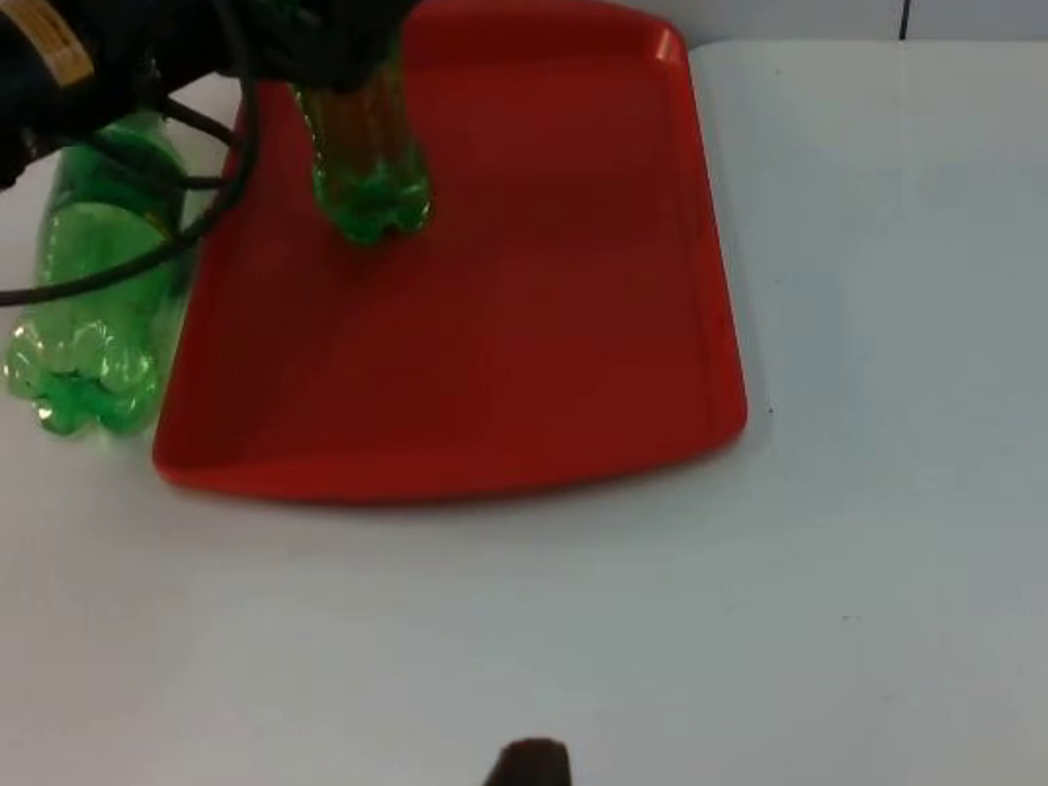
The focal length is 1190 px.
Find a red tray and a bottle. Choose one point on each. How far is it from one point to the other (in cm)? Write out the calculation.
Red tray: at (540, 343), depth ≈ 55.8 cm
Bottle: at (372, 176), depth ≈ 58.4 cm
Gap in the image plane ≈ 11.8 cm
Depth gap = 58.4 − 55.8 = 2.6 cm
Distance = √(gap in the image plane² + depth gap²) = √(11.8² + 2.6²) = 12.1 cm
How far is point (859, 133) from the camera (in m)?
0.661
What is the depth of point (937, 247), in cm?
59.5
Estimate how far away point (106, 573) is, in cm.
48.5
